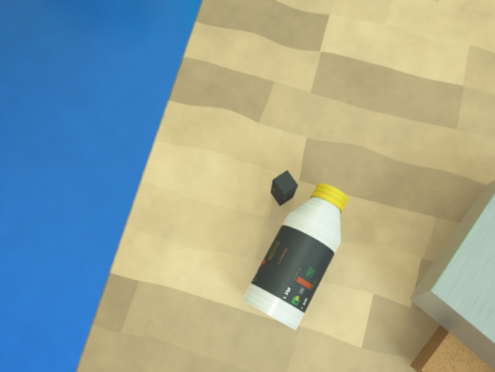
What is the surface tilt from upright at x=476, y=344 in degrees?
~13°
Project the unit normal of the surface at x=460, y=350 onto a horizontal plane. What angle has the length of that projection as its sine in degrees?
~0°
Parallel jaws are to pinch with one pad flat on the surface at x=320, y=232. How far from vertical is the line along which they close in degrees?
~12°
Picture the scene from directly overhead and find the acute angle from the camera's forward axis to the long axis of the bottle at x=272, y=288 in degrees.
~31°
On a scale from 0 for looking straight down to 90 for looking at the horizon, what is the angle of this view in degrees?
~13°
